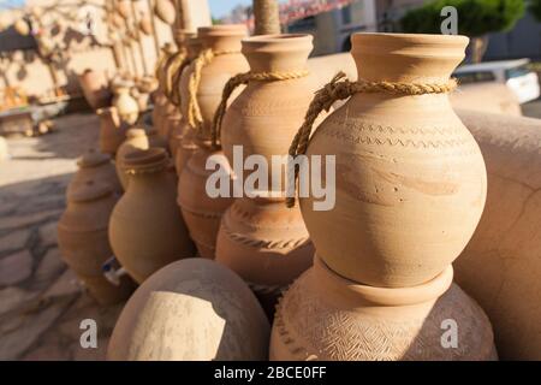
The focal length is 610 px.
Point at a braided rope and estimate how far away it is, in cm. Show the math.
Location: (344, 93)
Opposite edges: (290, 147), (453, 78)
Span in the image = √((453 - 290)² + (147 - 78)²) = 177 px
Physical span ≈ 27.0 cm
Depth = focal length · physical span / span in the image = 610 · 27.0 / 177 = 93.1 cm
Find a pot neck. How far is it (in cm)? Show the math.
Location: (376, 294)
Opposite edges: (316, 286), (444, 292)
Span in the image = √((444 - 316)² + (292 - 286)²) = 128 px
Physical span ≈ 19.3 cm
Depth = focal length · physical span / span in the image = 610 · 19.3 / 128 = 92.0 cm
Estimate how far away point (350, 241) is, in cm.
87.1
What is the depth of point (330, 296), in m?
0.96
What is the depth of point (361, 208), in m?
0.84
